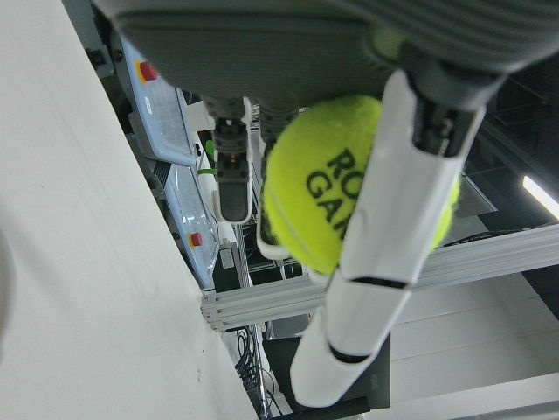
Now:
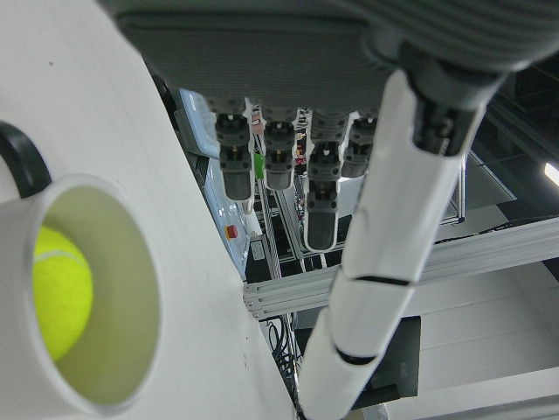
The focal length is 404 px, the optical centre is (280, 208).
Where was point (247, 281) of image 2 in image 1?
[214, 290]
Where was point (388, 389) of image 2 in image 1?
[358, 402]
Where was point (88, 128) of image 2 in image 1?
[7, 128]
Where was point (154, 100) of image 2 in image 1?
[100, 101]
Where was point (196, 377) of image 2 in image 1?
[131, 396]
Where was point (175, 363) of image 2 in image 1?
[105, 382]
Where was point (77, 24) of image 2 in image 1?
[2, 18]
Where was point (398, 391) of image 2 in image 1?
[369, 403]
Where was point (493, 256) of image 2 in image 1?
[454, 269]
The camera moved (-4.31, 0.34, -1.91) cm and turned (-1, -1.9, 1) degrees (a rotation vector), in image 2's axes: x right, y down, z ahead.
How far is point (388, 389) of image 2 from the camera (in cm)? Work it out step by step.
In image 1: (358, 402)
Lens distortion: small
Without the rotation = (358, 402) rotated by (1, 1.9, -1) degrees = (375, 393)
Shift in x = 375 − 388 = -13 px
Pixels from centre = 375 − 280 = 95 px
Depth = (focal length × move right − pixels from centre × move ahead) / shift = (404 × (-4.31) − 95 × (-1.91)) / (-13) = (-1741.24 − (-181.45)) / (-13) = -1559.79 / (-13) = 120.0 cm
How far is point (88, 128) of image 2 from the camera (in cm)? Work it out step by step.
In image 1: (7, 128)
Lens distortion: small
Without the rotation = (7, 128) rotated by (1, 1.9, -1) degrees = (24, 127)
Shift in x = 24 − 88 = -64 px
Pixels from centre = 24 − 280 = -256 px
Depth = (focal length × move right − pixels from centre × move ahead) / shift = (404 × (-4.31) − (-256) × (-1.91)) / (-64) = (-1741.24 − 488.96) / (-64) = -2230.2 / (-64) = 34.8 cm
